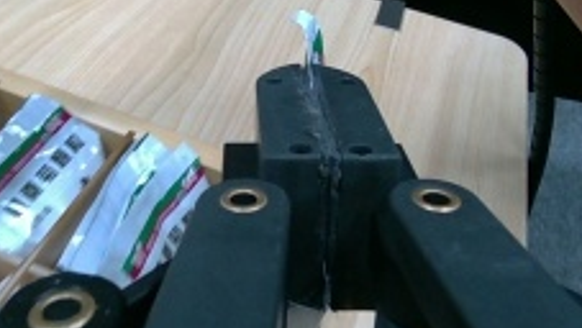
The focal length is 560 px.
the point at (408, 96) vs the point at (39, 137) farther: The point at (408, 96).
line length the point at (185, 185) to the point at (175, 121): 5.3 in.
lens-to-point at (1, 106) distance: 9.8 in.
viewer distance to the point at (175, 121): 13.7 in.
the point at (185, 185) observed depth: 8.8 in.
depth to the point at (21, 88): 9.5 in.
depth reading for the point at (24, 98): 9.5 in.
